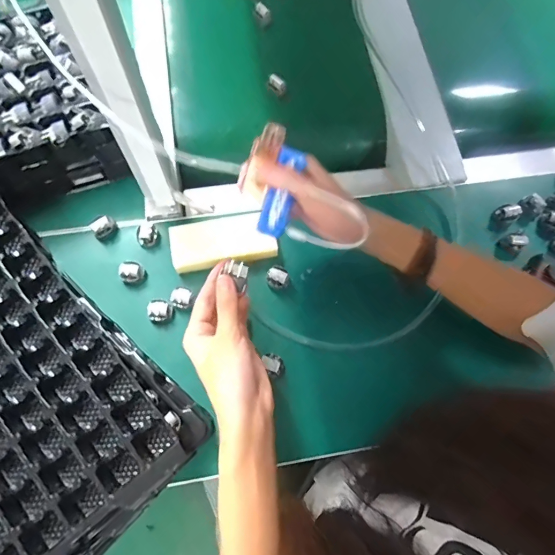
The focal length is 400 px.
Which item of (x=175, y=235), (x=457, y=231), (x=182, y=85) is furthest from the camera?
(x=182, y=85)

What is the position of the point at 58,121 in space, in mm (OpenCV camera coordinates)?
(-232, -166, 423)

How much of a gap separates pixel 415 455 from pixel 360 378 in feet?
0.304

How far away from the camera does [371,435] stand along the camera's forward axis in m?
0.429

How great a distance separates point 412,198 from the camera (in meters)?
0.522

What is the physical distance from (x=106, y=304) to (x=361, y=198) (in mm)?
341

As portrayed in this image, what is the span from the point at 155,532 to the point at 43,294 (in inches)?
37.46

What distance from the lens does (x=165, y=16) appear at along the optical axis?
582 millimetres

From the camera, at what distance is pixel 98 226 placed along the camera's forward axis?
1.519 ft

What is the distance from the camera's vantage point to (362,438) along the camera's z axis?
16.89 inches

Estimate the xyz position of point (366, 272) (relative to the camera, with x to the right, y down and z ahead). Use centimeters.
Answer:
(10.7, -0.6, 47.9)

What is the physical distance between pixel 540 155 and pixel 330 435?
517mm

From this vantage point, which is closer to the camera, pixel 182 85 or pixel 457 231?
pixel 457 231

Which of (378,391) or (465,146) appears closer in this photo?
(378,391)

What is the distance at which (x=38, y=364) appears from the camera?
38.4 cm

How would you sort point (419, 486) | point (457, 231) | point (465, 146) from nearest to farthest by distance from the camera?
1. point (419, 486)
2. point (457, 231)
3. point (465, 146)

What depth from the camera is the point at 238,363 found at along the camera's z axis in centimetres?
32.2

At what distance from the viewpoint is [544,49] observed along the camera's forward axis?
25.21 inches

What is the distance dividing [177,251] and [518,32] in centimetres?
66.7

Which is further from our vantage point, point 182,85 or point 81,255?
point 182,85

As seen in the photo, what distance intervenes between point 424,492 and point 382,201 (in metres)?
0.341

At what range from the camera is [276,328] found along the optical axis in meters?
0.460

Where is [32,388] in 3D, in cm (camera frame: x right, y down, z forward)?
(-22.8, 10.4, 37.2)
